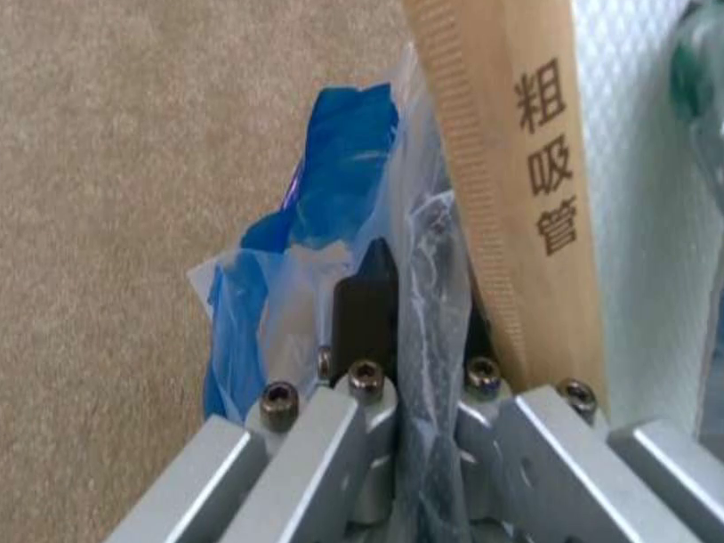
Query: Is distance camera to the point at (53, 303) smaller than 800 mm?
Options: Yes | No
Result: Yes
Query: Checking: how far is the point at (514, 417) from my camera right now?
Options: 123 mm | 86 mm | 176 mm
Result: 86 mm
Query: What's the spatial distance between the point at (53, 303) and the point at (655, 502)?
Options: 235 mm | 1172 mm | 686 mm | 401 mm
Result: 401 mm
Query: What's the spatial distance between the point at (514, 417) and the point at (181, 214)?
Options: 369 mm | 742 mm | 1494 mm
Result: 369 mm
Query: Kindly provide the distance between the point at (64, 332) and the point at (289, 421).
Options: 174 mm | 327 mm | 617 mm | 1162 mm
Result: 327 mm
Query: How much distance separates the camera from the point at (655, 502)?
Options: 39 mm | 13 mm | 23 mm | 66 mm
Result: 66 mm
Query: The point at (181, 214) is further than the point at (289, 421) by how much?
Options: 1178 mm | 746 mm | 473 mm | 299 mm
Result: 299 mm
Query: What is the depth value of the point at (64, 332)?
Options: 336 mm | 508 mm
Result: 336 mm
